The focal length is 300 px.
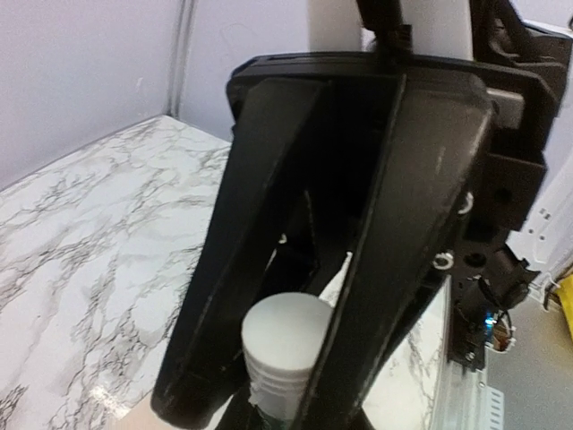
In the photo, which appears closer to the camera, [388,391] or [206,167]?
[388,391]

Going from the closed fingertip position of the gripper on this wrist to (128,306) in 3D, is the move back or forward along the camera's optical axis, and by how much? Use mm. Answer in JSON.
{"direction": "forward", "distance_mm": 201}

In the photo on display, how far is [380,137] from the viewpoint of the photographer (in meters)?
0.074

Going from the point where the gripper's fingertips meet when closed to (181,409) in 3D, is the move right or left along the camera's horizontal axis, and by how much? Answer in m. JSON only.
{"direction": "left", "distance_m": 0.024}

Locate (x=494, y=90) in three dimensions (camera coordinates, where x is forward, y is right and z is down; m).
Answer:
(0.063, 0.054, -0.034)

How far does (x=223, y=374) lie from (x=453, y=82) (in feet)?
0.273

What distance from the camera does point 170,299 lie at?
319mm

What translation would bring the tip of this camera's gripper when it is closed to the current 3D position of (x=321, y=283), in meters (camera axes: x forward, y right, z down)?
(0.008, 0.009, -0.032)

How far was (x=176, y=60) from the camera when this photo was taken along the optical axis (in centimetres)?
62.7

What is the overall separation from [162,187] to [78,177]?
15.6 centimetres

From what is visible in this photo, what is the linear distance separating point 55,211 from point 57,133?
0.641 feet

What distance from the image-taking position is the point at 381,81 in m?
0.064

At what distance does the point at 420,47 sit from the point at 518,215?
0.192ft

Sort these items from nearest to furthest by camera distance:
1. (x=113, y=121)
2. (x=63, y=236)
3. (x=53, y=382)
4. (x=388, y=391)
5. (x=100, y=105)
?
(x=53, y=382) → (x=388, y=391) → (x=63, y=236) → (x=100, y=105) → (x=113, y=121)

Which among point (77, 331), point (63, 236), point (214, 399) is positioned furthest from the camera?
point (63, 236)

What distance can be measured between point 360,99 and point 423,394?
358 millimetres

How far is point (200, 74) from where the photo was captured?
64.8 cm

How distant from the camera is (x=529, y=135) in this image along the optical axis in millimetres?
64

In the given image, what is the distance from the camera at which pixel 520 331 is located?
41.9 centimetres

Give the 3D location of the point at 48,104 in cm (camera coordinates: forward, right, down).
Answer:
(39.0, -43.3, -20.8)

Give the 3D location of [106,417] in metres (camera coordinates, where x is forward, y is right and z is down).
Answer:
(0.200, -0.169, 0.179)

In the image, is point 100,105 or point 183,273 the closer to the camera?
point 183,273

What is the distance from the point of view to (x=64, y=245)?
32.1 cm

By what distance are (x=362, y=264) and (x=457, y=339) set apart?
425 millimetres

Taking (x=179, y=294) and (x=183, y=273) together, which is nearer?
(x=179, y=294)

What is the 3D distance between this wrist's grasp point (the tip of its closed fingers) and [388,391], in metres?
0.269

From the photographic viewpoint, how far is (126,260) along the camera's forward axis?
33.9 cm
